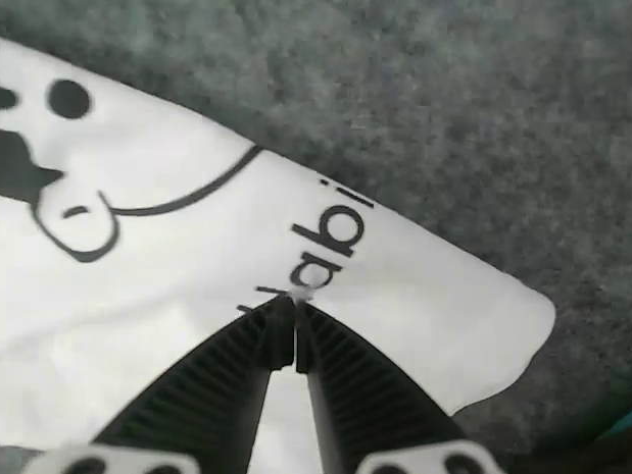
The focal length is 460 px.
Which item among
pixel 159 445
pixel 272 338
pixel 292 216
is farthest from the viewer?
pixel 292 216

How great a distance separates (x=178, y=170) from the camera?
131 millimetres

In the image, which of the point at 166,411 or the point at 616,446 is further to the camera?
the point at 616,446

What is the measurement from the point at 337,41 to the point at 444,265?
7.3 centimetres

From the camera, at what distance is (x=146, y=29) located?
129mm

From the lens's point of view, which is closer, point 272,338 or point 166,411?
point 166,411

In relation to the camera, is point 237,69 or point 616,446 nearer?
point 237,69

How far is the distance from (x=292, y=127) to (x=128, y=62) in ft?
0.163

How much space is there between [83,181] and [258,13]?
0.225ft

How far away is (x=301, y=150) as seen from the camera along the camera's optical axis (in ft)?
0.462

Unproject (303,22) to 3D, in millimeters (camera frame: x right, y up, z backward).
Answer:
(-3, 59, -128)

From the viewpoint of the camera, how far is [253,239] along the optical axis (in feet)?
0.447

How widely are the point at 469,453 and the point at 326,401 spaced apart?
30 mm

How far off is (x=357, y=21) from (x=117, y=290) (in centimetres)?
10.6

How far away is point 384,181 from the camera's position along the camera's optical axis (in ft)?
0.473

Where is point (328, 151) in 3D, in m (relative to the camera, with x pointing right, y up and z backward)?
(0.004, 0.026, -0.141)

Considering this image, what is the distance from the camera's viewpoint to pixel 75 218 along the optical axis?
13.6cm

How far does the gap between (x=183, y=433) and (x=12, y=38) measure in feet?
0.394

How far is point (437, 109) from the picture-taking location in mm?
136

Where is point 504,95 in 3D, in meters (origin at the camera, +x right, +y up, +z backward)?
(0.055, 0.042, -0.134)

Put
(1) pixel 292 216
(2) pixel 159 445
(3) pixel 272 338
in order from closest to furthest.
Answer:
1. (2) pixel 159 445
2. (3) pixel 272 338
3. (1) pixel 292 216

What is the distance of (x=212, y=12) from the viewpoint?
0.128m

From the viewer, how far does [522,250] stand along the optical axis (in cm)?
15.1
